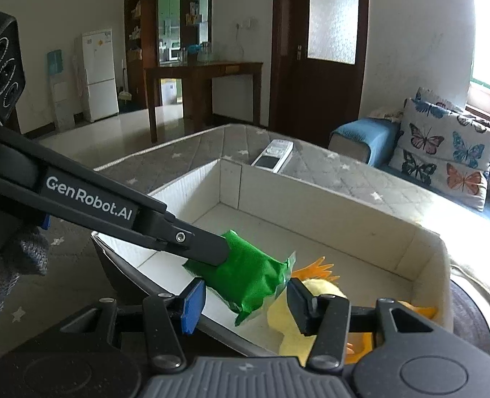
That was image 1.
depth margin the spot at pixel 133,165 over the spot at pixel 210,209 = 0.5 feet
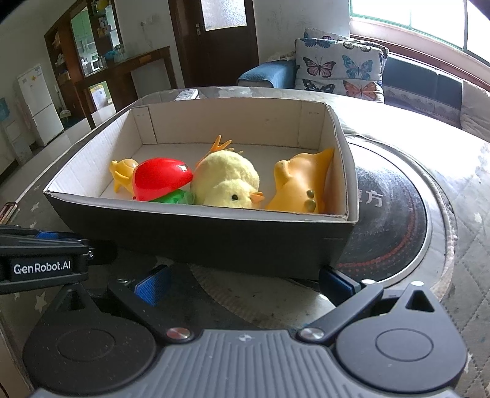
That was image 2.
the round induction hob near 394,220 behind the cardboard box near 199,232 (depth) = 0.2 feet
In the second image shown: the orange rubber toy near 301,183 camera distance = 0.5 feet
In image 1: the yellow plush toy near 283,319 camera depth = 0.6 feet
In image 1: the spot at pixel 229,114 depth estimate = 9.0 feet
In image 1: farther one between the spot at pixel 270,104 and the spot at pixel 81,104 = the spot at pixel 81,104
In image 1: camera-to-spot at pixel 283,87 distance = 7.5 feet
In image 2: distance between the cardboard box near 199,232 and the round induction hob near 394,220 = 0.6 feet
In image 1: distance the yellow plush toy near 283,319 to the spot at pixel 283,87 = 7.9 feet
